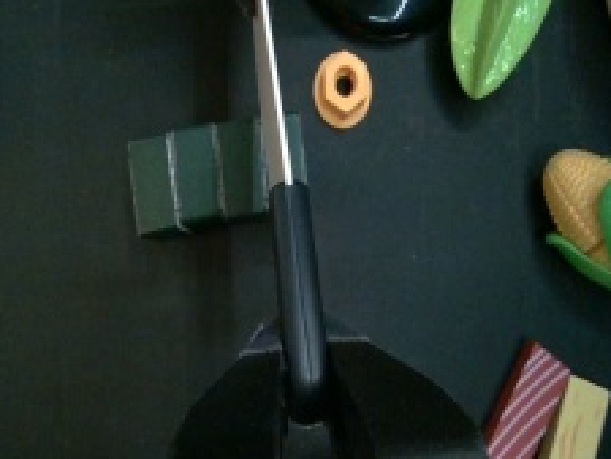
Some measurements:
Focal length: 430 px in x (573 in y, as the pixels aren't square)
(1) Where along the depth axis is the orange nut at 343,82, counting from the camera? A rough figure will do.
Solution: 24 centimeters, roughly.
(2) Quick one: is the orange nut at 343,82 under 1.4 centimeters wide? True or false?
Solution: false
